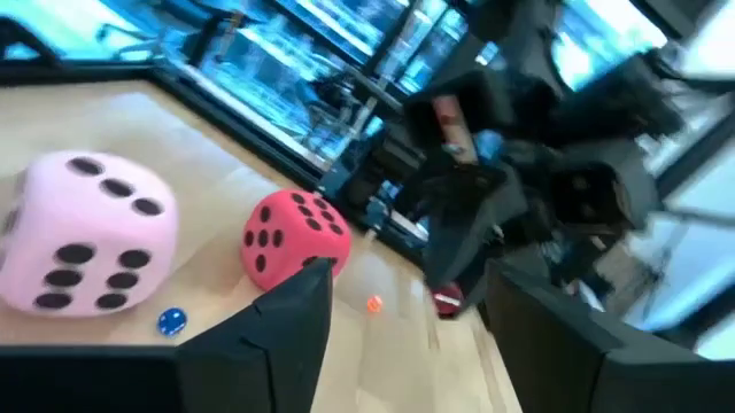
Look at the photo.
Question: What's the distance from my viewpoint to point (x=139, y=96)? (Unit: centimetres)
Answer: 51.1 cm.

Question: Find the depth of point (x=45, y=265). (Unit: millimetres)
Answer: 199 mm.

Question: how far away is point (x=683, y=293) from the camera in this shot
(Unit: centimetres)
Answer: 288.0 cm.

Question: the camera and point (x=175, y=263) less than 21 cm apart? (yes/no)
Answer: No.

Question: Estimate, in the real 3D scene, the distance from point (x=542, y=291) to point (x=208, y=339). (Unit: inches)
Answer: 2.7 in.

